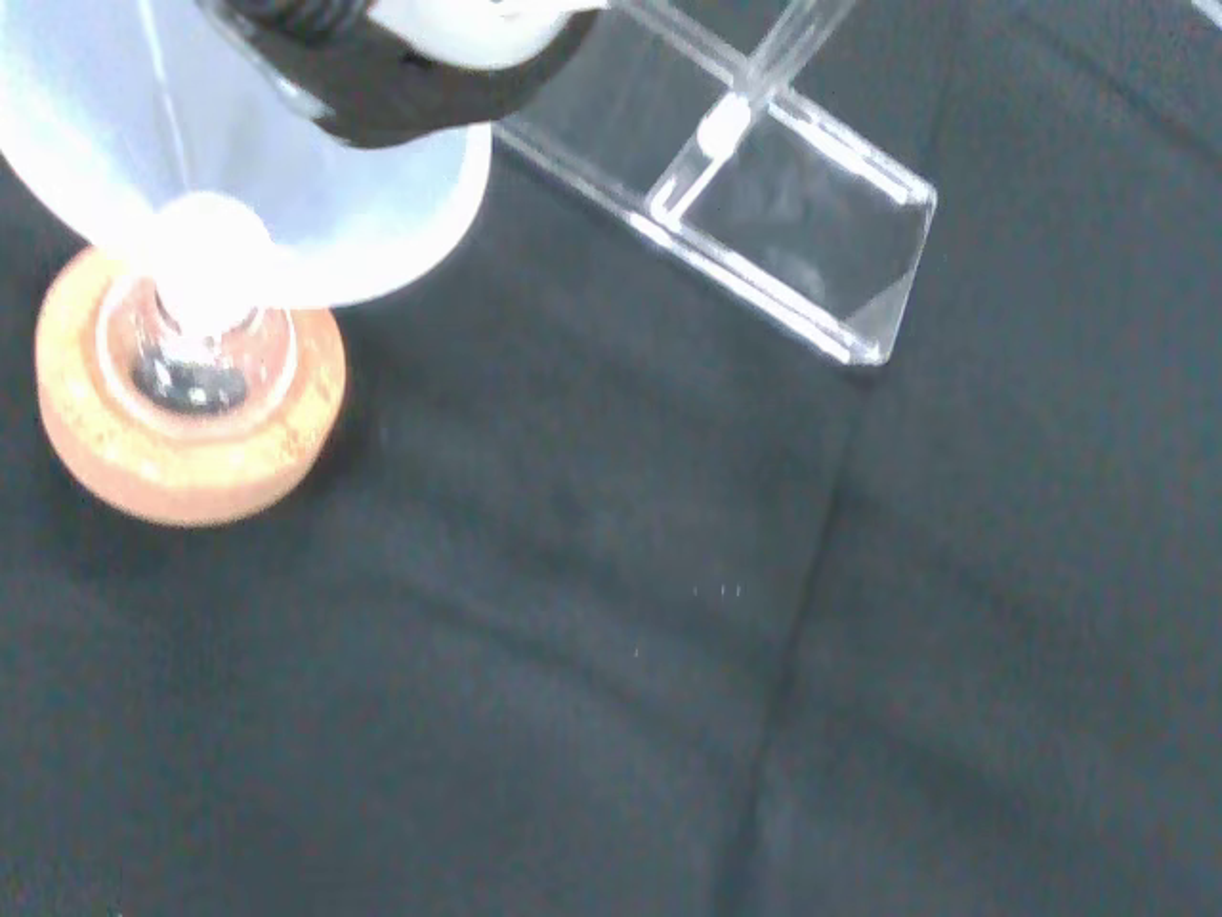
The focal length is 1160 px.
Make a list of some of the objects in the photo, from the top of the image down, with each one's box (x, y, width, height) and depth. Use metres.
- clear acrylic stand: [496, 0, 440, 367], 0.464 m
- round cork ring: [34, 248, 312, 279], 0.305 m

